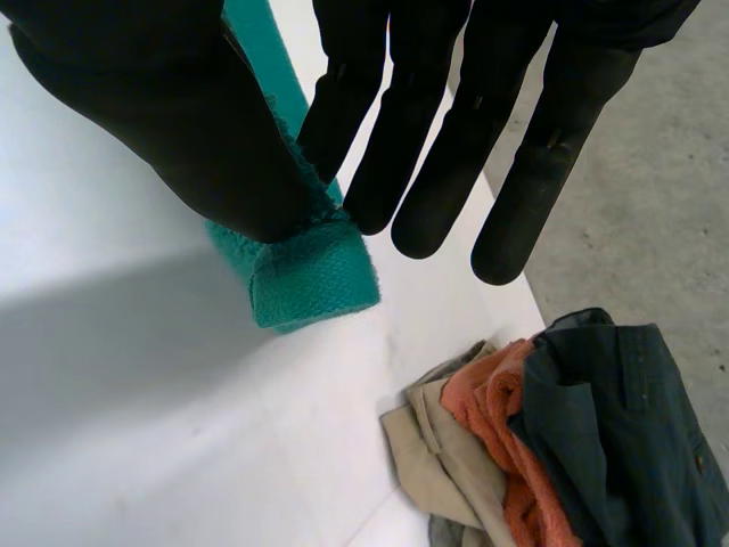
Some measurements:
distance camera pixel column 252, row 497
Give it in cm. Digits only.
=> 29.7
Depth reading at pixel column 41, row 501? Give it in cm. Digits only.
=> 22.0
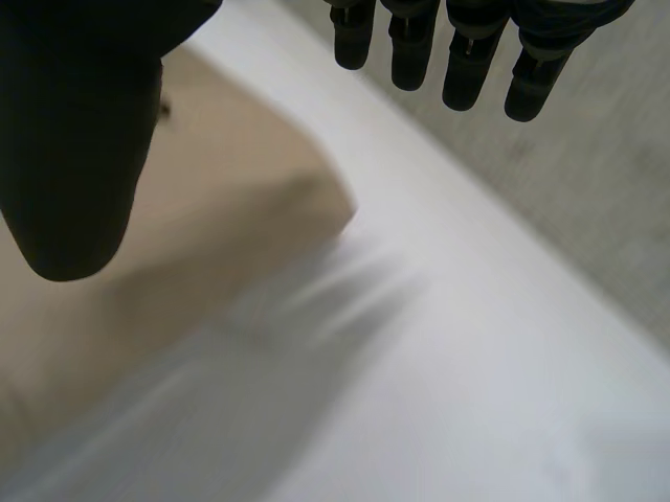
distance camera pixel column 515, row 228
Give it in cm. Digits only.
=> 54.6
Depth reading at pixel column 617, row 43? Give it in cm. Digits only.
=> 48.8
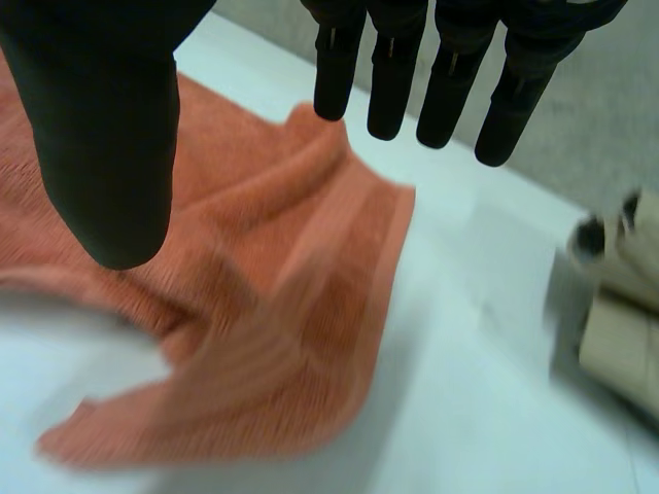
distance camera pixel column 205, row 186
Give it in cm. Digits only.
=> 29.7
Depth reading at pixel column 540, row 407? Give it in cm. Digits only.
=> 25.2
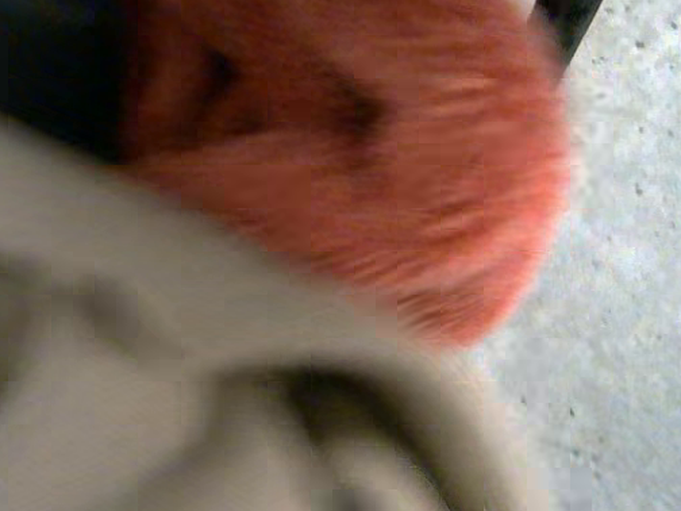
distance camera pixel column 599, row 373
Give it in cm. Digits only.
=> 54.2
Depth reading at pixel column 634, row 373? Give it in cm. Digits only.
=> 54.6
